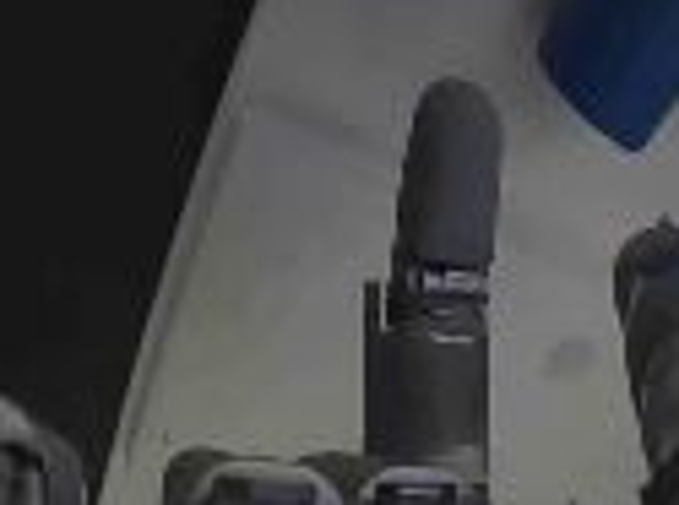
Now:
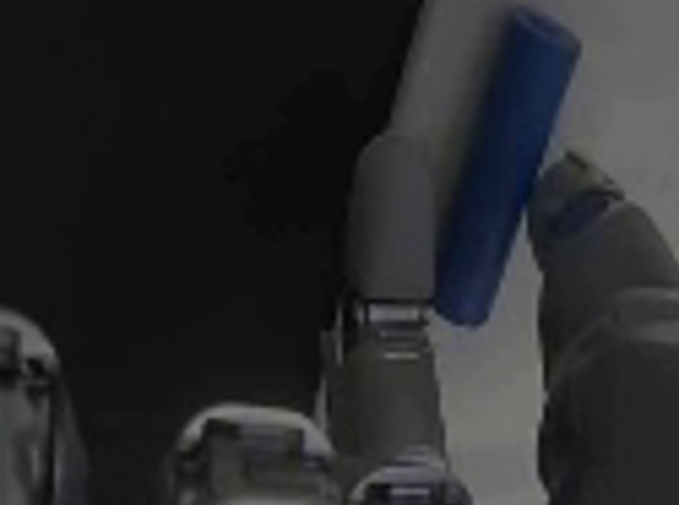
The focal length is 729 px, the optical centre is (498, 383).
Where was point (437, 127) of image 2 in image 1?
out of view
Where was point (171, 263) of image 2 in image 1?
out of view
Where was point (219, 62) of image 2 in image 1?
out of view
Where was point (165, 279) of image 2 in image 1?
out of view
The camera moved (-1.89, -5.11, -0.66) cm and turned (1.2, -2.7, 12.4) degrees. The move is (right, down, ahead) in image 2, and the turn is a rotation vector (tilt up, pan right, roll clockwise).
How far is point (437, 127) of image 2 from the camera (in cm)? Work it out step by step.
In image 1: out of view, so can't triangulate
Depth ~ 13.1 cm
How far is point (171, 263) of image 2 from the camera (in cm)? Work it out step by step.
In image 1: out of view, so can't triangulate
Depth ~ 12.7 cm
